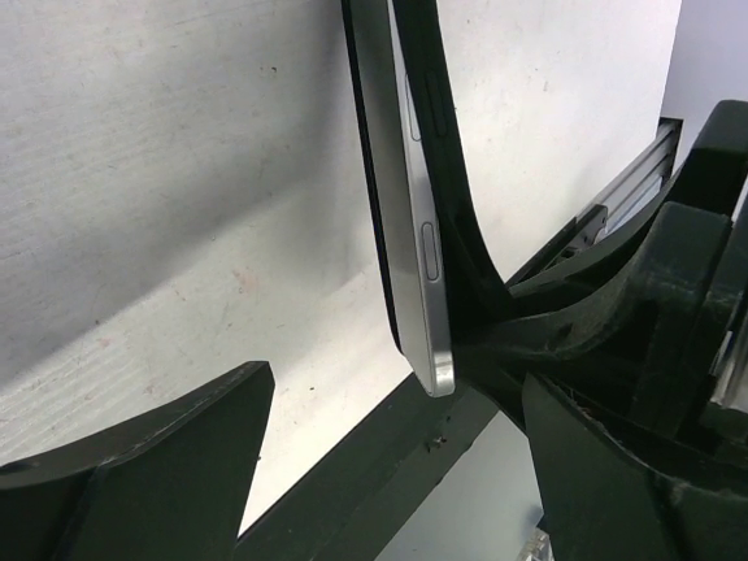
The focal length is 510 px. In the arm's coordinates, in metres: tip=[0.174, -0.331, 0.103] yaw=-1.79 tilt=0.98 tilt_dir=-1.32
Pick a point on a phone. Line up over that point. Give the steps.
Phone: at (418, 234)
Spot straight below the gripper: (223, 295)
Error right in the image ≈ 0.031 m
Error up in the image ≈ 0.031 m
Image right, in the arm's axes = (cos(yaw), sin(yaw)) = (cos(-1.79), sin(-1.79)) = (-0.217, -0.976)
Image up, in the arm's axes = (-sin(yaw), cos(yaw)) = (0.976, -0.217)
Move = error right × image right + error up × image up = 0.031 × (-0.217, -0.976) + 0.031 × (0.976, -0.217) = (0.024, -0.037) m
New position = tip + move = (0.174, -0.331) + (0.024, -0.037) = (0.198, -0.368) m
Length of the move = √(0.024² + (-0.037)²) = 0.044 m
Lined up to begin with (within 0.02 m)? 0.044 ≥ 0.02, so no
